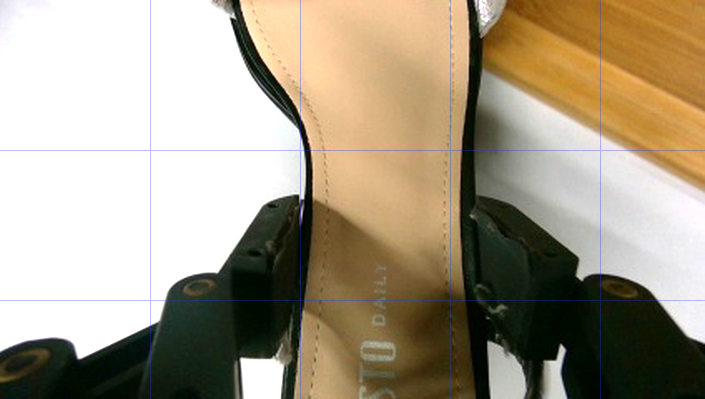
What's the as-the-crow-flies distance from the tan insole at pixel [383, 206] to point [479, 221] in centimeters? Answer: Around 2.4 cm
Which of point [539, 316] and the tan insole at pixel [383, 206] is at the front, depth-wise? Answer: Point [539, 316]
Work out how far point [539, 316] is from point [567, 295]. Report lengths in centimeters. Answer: Around 0.7 cm
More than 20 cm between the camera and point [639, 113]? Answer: No
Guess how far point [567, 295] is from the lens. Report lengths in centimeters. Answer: Around 6.9 cm
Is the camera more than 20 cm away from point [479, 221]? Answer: No
